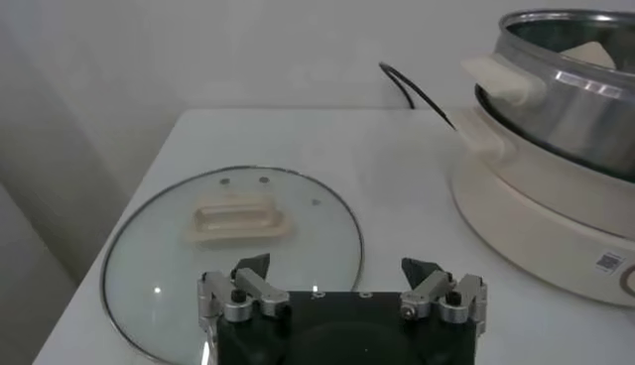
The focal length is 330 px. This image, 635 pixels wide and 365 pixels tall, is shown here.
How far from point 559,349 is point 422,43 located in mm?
497

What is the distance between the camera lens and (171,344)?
0.926ft

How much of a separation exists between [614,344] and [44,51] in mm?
876

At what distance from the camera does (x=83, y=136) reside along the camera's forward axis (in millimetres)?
655

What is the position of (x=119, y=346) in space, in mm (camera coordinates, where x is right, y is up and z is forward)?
(-175, -142, 283)

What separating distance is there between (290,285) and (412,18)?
485 mm

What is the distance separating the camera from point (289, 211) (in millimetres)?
413

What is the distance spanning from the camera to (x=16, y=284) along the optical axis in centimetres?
62.0

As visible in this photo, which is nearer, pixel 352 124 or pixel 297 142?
pixel 297 142

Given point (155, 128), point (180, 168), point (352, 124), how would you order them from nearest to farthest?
point (180, 168)
point (352, 124)
point (155, 128)

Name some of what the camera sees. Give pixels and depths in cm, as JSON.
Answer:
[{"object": "small pale sticker", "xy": [606, 263], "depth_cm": 30.2}, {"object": "lid", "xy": [149, 258], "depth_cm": 35.0}, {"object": "round steel steamer", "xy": [571, 104], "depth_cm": 26.7}]

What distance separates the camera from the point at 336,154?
52.9cm

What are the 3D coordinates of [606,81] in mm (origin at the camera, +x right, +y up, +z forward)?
(219, 78, 246)

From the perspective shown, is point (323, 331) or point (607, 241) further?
point (607, 241)

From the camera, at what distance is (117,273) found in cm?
33.5

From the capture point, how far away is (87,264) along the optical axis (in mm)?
894

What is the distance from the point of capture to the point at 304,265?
35.4 centimetres

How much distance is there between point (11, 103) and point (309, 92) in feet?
1.829
